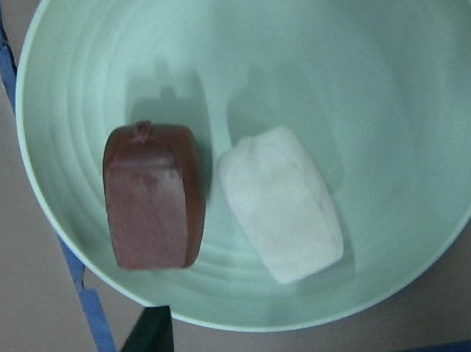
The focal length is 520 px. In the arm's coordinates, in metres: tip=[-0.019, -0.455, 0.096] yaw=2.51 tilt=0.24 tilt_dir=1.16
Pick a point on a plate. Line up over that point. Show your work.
Plate: pixel (243, 5)
Spot straight below the gripper: (310, 222)
Gap right in the image ≈ -0.024 m
Gap up in the image ≈ 0.084 m
Image right, in the arm's axes = (cos(yaw), sin(yaw)) = (cos(2.51), sin(2.51)) = (-0.807, 0.590)
Image up, in the arm's axes = (-sin(yaw), cos(yaw)) = (-0.590, -0.807)
Move = gap right · image right + gap up · image up = -0.024 · (-0.807, 0.590) + 0.084 · (-0.590, -0.807) = (-0.030, -0.082) m
Goal = tip + move = (-0.019, -0.455) + (-0.030, -0.082) = (-0.049, -0.537) m
Distance to move = √((-0.030)² + (-0.082)²) = 0.087 m
Lined up before moving (within 0.02 m)? 0.087 ≥ 0.02, so no
